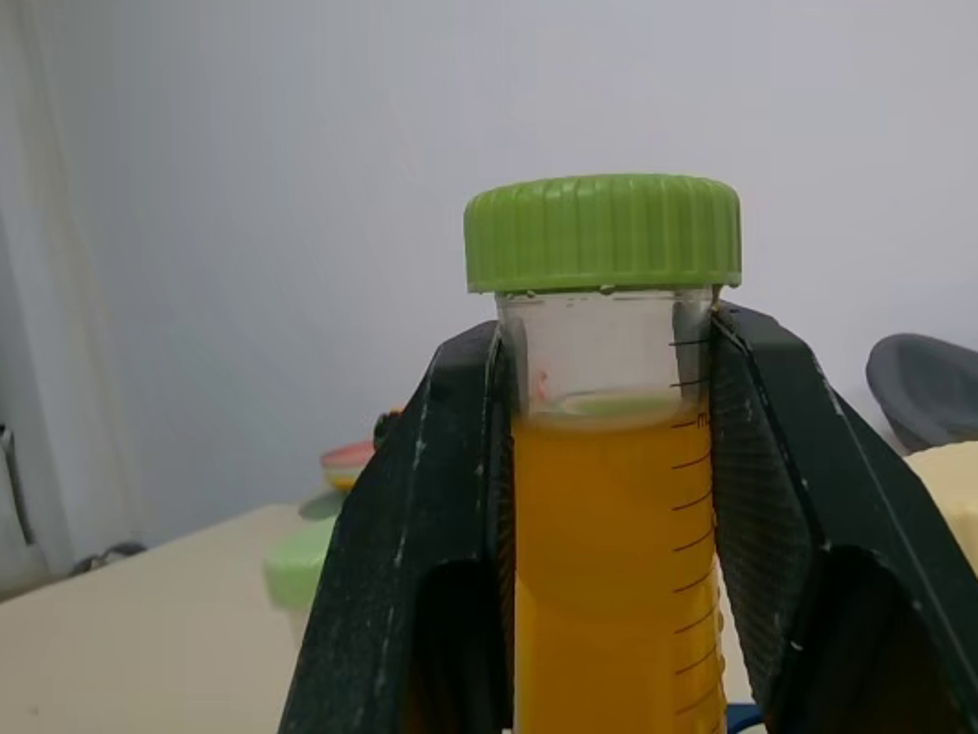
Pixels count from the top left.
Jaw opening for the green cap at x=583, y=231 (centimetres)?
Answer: 1.2
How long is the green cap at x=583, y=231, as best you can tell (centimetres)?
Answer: 3.2
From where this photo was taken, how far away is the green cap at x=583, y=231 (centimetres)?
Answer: 7.7
